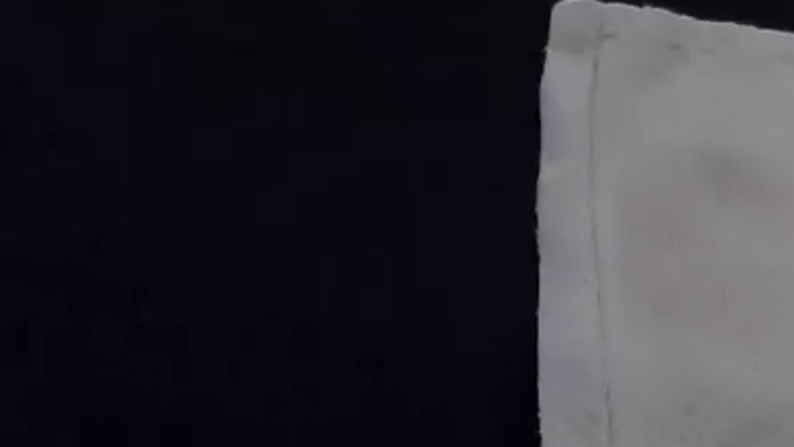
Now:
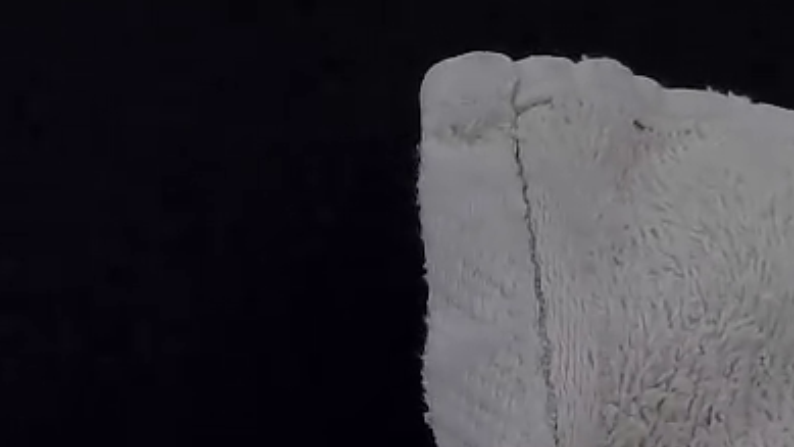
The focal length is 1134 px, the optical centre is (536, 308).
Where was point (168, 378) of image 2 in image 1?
[346, 361]
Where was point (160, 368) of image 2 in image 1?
[340, 350]
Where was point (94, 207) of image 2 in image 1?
[308, 198]
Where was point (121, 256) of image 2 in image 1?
[324, 246]
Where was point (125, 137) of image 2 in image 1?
[346, 145]
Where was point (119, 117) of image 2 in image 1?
[344, 126]
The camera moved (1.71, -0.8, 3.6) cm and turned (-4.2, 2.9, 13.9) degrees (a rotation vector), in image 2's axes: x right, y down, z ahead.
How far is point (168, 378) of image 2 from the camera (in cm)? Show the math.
Match in image 1: (346, 361)
Lens distortion: too large to triangulate
Depth ≈ 19.5 cm
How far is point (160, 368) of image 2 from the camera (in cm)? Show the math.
Match in image 1: (340, 350)
Lens distortion: too large to triangulate
Depth ≈ 19.5 cm
